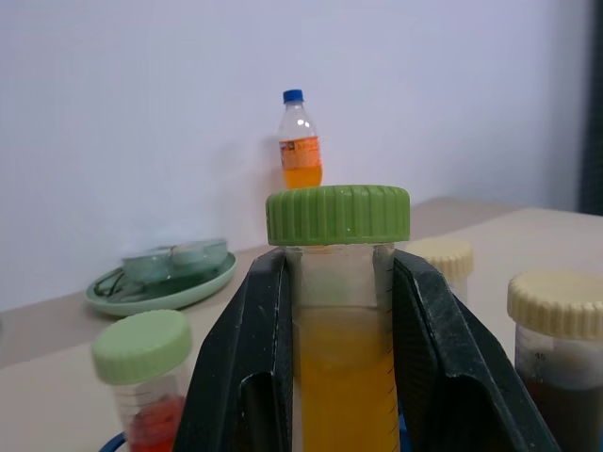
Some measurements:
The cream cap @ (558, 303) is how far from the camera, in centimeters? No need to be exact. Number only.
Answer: 13
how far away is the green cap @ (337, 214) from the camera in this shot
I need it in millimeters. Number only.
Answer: 77
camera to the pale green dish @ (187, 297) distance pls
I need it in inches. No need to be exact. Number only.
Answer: 18
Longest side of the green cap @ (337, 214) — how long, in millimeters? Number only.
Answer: 33
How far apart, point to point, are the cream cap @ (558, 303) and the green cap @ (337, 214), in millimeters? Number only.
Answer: 102
